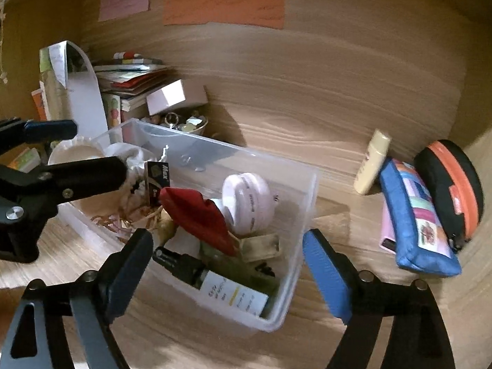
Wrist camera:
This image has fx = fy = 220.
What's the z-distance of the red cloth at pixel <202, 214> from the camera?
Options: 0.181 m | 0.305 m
0.181 m
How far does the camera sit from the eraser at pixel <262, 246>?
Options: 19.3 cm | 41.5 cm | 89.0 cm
19.3 cm
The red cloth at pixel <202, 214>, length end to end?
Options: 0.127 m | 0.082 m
0.082 m
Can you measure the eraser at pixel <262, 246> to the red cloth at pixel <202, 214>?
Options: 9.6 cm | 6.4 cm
6.4 cm
